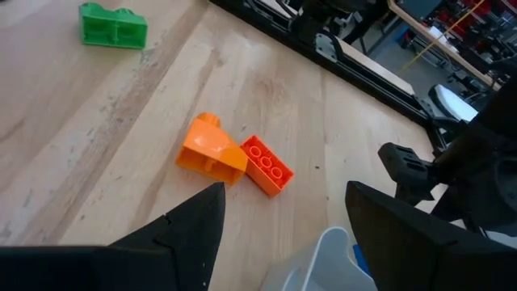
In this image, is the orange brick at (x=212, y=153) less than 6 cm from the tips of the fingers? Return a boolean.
False

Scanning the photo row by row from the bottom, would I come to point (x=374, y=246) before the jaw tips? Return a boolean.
True

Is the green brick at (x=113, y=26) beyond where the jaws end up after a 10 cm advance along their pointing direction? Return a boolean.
True

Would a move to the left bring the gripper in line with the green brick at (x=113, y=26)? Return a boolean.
True

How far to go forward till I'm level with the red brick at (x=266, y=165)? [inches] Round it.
6 in

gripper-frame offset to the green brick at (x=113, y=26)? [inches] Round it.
Left 7 in / up 3 in / forward 8 in

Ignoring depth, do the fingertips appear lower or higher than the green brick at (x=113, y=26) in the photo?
Lower

